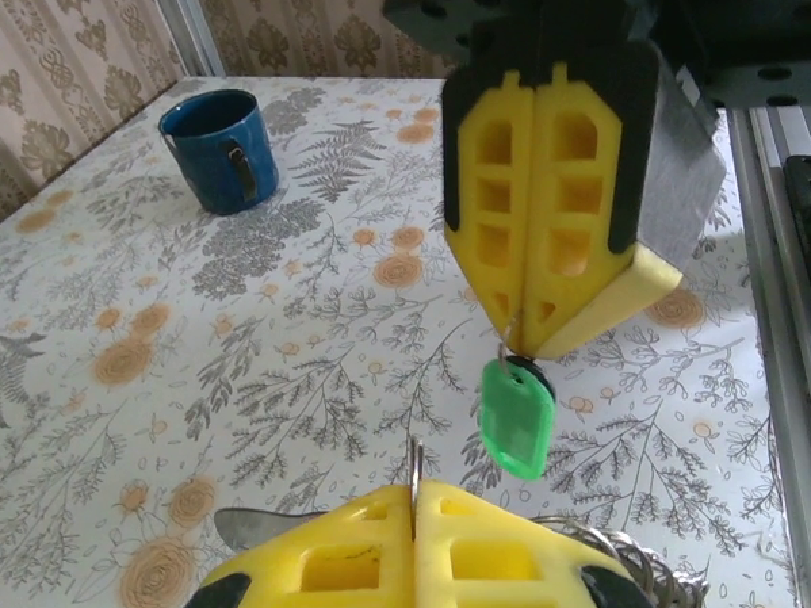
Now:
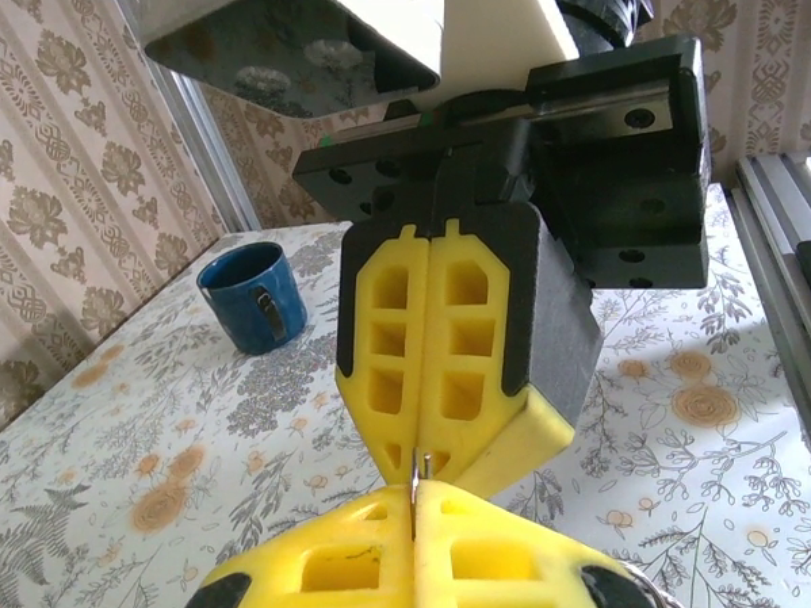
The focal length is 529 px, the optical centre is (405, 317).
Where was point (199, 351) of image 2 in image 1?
[159, 205]
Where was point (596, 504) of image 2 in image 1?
[560, 389]
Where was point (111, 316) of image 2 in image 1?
[56, 156]
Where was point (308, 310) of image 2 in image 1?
[279, 172]
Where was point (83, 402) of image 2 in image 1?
[30, 249]
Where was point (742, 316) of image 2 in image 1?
[722, 224]
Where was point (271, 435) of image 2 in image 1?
[240, 299]
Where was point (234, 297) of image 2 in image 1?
[202, 148]
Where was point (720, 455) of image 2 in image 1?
[681, 355]
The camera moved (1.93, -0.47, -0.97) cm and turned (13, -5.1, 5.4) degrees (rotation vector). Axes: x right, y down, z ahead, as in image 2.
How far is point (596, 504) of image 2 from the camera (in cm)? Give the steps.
In image 1: (560, 389)
Lens distortion: small
With the camera's turn undone = (560, 389) rotated by (-13, 5.1, -5.4) degrees = (636, 503)
Parallax in x = 636 - 596 = 40 px
Pixels from centre = 636 - 405 = 231 px
Depth = (focal length · move right - pixels from centre · move ahead) / parallax = (529 · 1.93 - 231 · (-0.97)) / 40 = (1020.97 - (-224.07)) / 40 = 1245.04 / 40 = 31.1 cm
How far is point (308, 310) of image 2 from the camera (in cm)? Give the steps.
In image 1: (279, 172)
Lens distortion: small
With the camera's turn undone = (279, 172) rotated by (-13, 5.1, -5.4) degrees = (324, 306)
Parallax in x = 324 - 308 = 16 px
Pixels from centre = 324 - 405 = -81 px
Depth = (focal length · move right - pixels from centre · move ahead) / parallax = (529 · 1.93 - (-81) · (-0.97)) / 16 = (1020.97 - 78.57) / 16 = 942.4 / 16 = 58.9 cm
